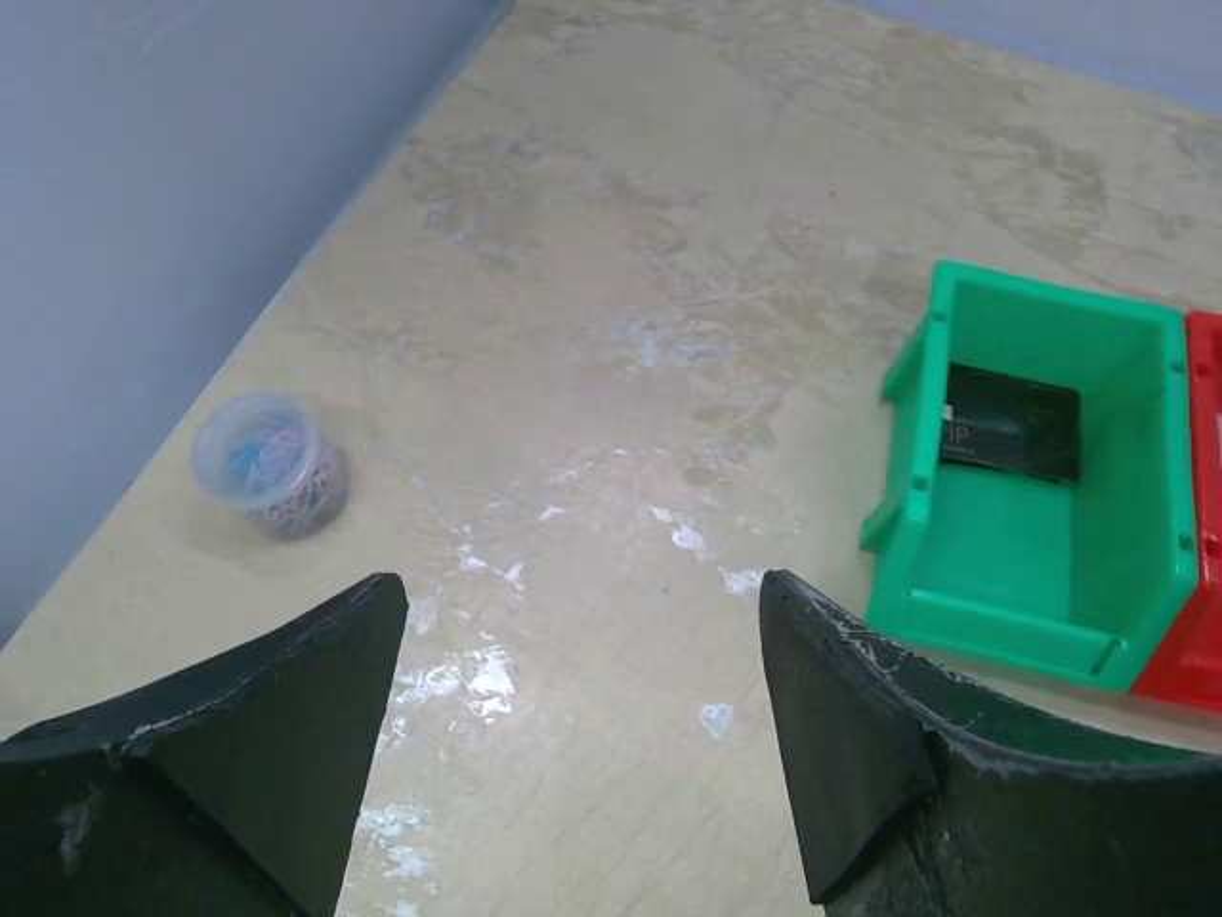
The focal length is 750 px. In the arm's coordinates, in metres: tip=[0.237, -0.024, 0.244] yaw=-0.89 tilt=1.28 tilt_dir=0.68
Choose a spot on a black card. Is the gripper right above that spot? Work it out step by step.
Black card: pixel (1003, 421)
Spot straight below the gripper: (600, 723)
Gap right in the picture ≈ 0.221 m
Gap up in the picture ≈ 0.153 m
Picture right, in the arm's axes = (cos(yaw), sin(yaw)) = (cos(-0.89), sin(-0.89)) = (0.629, -0.777)
Picture up, in the arm's axes = (-sin(yaw), cos(yaw)) = (0.777, 0.629)
Move = gap right × picture right + gap up × picture up = 0.221 × (0.629, -0.777) + 0.153 × (0.777, 0.629) = (0.258, -0.075) m
Target = tip + move = (0.237, -0.024) + (0.258, -0.075) = (0.495, -0.099) m
Length of the move = √(0.258² + (-0.075)²) = 0.269 m
Lined up (within 0.02 m)? 0.269 ≥ 0.02, so no
